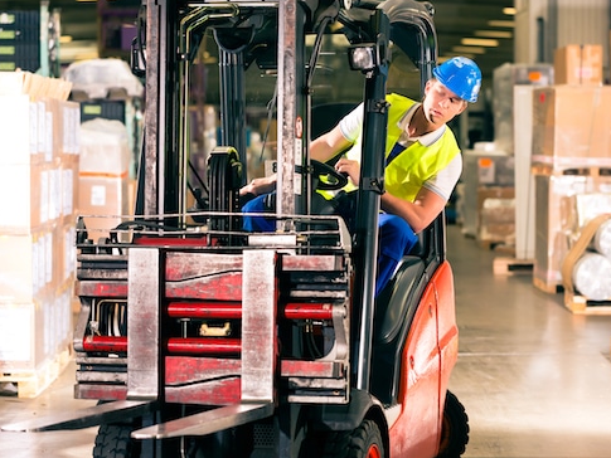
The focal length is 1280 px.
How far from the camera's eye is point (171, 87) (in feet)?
14.3

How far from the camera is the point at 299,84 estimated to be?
415 cm

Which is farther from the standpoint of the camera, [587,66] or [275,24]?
[587,66]

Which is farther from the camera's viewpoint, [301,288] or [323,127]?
[323,127]

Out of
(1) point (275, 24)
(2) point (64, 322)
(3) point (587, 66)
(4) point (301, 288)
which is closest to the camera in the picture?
(4) point (301, 288)

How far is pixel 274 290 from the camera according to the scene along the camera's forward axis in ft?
12.3

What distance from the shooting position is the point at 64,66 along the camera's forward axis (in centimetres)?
1621

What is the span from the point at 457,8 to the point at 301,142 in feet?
84.9

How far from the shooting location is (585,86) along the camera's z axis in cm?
1196

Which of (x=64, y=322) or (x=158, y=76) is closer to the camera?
(x=158, y=76)

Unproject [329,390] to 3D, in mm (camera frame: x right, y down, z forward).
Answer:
(72, 485, 3824)

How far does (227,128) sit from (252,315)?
159cm

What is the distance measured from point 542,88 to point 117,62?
163 inches

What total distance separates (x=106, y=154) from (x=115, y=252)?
209 inches

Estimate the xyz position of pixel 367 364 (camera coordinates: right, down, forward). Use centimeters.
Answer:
(21, 47, 441)

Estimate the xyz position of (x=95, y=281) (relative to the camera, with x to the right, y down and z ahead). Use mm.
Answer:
(-653, 162, 3978)

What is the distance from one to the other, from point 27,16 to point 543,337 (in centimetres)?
482

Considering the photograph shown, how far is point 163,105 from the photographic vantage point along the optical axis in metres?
4.33

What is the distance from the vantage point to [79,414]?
3583 mm

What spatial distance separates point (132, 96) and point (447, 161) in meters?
7.93

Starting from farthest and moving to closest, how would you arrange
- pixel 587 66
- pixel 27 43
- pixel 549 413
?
pixel 587 66
pixel 27 43
pixel 549 413

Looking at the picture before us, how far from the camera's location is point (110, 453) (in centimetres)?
417

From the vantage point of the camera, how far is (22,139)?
720cm
